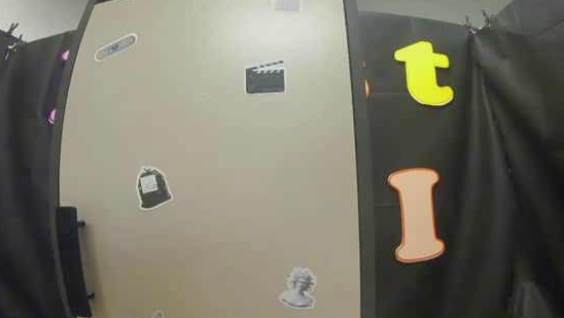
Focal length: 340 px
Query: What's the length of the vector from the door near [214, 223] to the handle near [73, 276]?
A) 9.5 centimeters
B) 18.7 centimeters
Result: B
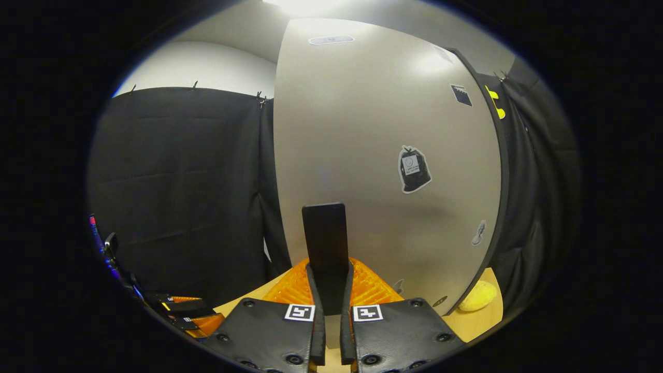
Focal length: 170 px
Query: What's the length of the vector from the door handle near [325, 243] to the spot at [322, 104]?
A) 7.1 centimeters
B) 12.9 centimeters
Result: B
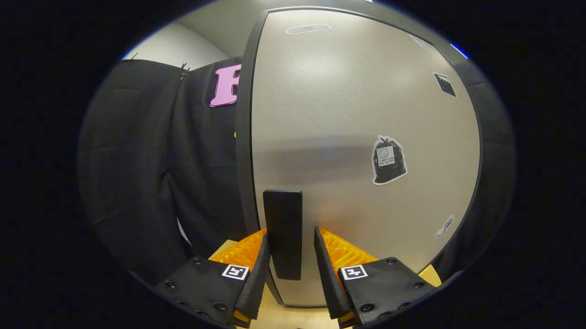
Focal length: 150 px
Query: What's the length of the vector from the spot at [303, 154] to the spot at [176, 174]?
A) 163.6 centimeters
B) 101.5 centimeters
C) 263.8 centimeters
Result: B
